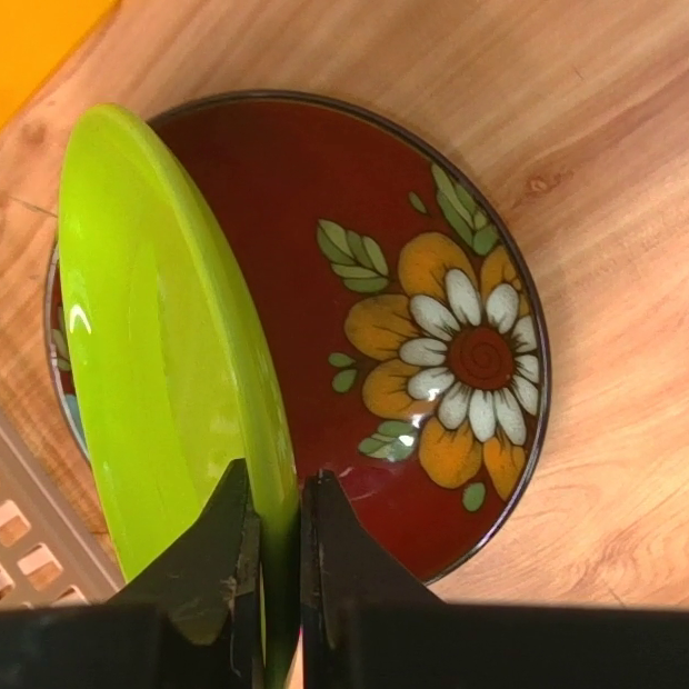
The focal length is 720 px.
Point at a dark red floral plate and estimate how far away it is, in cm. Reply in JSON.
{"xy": [389, 333], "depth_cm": 20.6}
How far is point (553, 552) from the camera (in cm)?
22.1
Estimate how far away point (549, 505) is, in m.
0.216
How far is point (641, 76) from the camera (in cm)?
16.9
